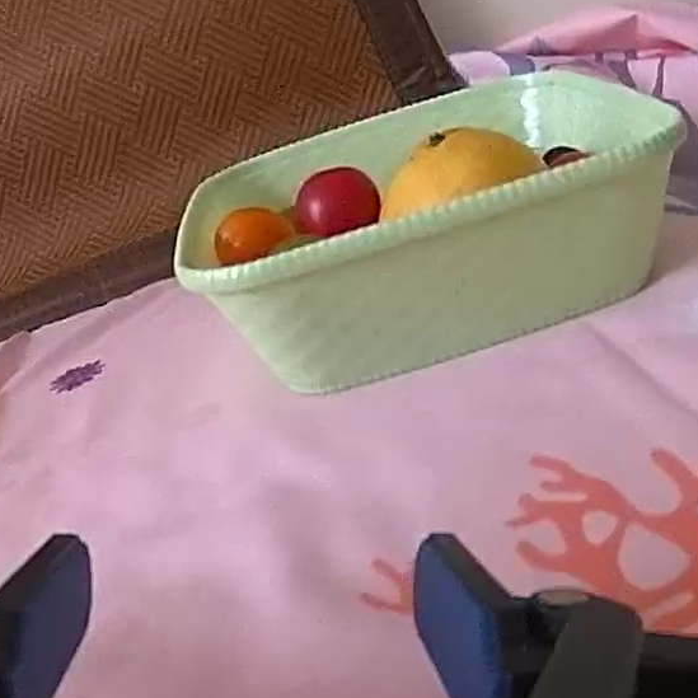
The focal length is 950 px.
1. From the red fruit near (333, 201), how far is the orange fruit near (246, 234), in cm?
3.6 centimetres
